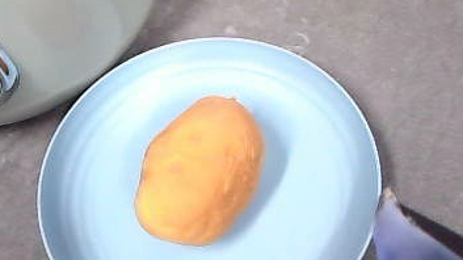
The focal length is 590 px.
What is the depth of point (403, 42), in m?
0.401
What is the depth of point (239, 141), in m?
0.321
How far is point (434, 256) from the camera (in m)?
0.108
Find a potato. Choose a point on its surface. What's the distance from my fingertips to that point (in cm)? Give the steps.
Where the fingertips would meet: at (169, 210), depth ≈ 13.4 cm
Potato: at (202, 163), depth ≈ 31.1 cm
Ahead = object depth - fingertip depth = 31.1 - 13.4 = 17.7 cm
Right of the fingertips ≈ 1.7 cm
Down from the fingertips ≈ 0.9 cm
Straight-line distance = √(ahead² + right² + down²) = √(17.7² + 1.7² + 0.9²) = 17.8 cm
